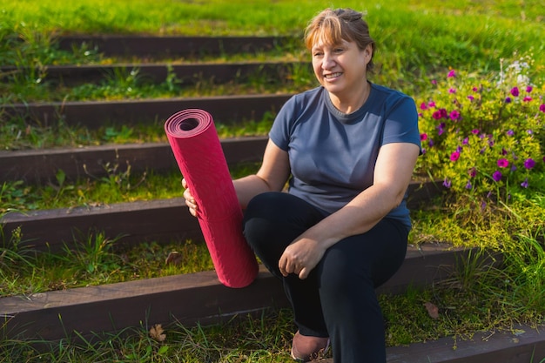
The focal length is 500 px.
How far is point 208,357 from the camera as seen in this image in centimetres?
235

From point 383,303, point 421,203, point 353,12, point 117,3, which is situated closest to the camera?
point 353,12

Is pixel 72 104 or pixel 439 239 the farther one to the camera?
pixel 72 104

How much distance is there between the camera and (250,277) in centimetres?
245

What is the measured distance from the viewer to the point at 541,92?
3.32 m

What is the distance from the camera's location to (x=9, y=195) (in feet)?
9.51

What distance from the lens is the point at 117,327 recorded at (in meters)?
2.40

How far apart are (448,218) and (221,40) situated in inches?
103

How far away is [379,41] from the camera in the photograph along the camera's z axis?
175 inches

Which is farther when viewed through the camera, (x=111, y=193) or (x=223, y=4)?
(x=223, y=4)

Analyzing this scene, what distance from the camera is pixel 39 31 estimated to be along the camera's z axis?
401cm

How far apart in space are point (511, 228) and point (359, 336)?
144 cm

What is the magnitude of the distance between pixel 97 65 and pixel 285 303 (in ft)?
8.16

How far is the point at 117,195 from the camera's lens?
3018 mm

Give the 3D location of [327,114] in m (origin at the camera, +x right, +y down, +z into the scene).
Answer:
(0.27, -0.32, 2.40)

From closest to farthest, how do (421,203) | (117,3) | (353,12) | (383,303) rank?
1. (353,12)
2. (383,303)
3. (421,203)
4. (117,3)

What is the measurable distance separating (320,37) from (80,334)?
5.79 ft

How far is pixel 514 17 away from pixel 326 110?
480cm

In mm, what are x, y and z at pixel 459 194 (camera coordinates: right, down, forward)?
(1141, 80, 3049)

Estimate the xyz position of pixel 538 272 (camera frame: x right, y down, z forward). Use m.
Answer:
(1.41, 0.48, 2.64)

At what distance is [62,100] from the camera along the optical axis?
358 centimetres

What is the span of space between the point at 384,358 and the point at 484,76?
3.00m

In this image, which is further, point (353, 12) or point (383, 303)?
point (383, 303)
